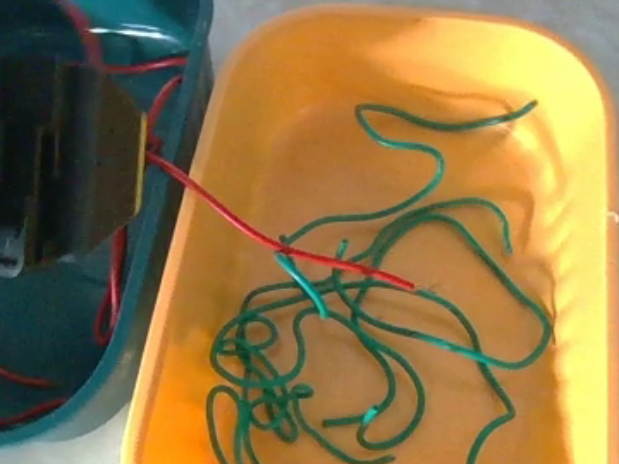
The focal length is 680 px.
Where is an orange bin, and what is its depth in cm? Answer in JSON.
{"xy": [576, 61], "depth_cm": 27.8}
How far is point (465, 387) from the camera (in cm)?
29.0
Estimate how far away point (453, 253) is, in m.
0.315
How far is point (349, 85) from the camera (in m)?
0.330
